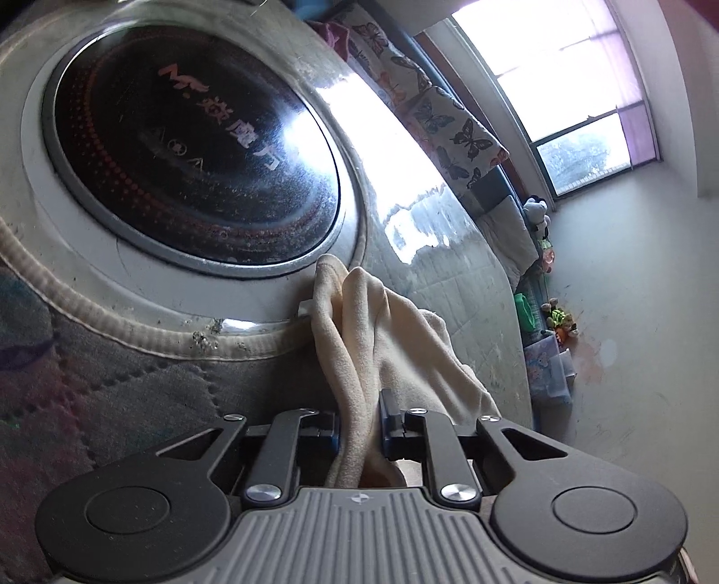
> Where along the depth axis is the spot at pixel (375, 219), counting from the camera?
Approx. 10.9 inches
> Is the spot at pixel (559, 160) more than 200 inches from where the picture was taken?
Nope
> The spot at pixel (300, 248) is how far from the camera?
Approx. 7.7 inches
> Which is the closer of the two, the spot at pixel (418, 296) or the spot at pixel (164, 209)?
The spot at pixel (164, 209)
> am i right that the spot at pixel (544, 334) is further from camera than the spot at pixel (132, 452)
Yep
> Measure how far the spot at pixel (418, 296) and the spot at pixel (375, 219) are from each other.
Approx. 3.0 inches
